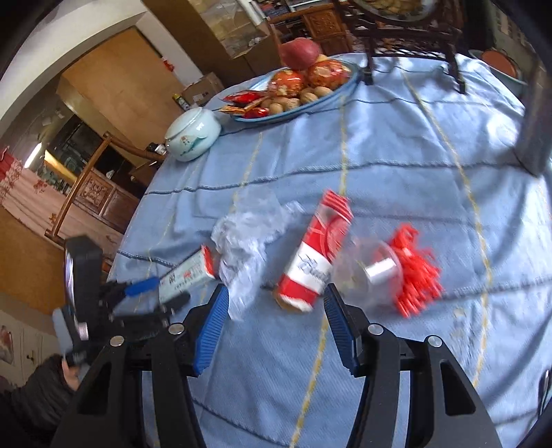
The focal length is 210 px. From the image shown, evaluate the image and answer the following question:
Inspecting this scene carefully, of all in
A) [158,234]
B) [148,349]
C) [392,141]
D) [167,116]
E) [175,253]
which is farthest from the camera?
[167,116]

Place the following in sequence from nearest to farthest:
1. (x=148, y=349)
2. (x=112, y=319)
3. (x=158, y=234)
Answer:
1. (x=148, y=349)
2. (x=112, y=319)
3. (x=158, y=234)

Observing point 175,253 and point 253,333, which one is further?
point 175,253

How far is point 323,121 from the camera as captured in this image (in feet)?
1.022

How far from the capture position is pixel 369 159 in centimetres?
23.8

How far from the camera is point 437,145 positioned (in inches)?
7.94

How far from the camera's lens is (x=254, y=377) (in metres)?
0.175

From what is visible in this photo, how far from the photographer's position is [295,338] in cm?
18.1

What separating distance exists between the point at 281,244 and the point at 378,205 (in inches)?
4.55

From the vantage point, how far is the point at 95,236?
1.238 metres

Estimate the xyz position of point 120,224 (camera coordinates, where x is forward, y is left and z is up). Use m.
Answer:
(0.767, 0.708, 0.048)

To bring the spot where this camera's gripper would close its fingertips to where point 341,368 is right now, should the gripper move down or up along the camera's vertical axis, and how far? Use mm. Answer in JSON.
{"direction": "down", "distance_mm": 78}

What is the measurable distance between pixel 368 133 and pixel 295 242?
0.191 meters

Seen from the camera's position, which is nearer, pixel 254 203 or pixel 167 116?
pixel 254 203

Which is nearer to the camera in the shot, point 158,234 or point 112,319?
point 112,319

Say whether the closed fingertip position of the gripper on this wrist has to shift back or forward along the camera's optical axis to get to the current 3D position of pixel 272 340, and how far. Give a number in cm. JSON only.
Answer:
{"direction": "forward", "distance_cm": 5.9}

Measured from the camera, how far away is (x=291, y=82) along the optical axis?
330 millimetres

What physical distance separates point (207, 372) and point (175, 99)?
2503 mm

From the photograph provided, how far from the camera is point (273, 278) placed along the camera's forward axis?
0.720 feet

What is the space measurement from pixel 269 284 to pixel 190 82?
265.6 centimetres

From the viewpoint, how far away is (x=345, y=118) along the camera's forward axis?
291mm

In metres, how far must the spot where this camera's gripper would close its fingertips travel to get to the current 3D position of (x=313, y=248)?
0.069

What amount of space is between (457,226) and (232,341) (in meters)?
0.263

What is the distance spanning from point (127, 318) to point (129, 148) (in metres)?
0.920

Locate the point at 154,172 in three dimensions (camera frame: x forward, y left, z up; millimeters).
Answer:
(1794, 1218, 622)

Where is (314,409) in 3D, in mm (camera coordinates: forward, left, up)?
(139, -33, -154)

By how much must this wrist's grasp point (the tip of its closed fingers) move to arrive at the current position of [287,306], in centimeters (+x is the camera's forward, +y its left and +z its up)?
(6.1, -0.8, -3.0)
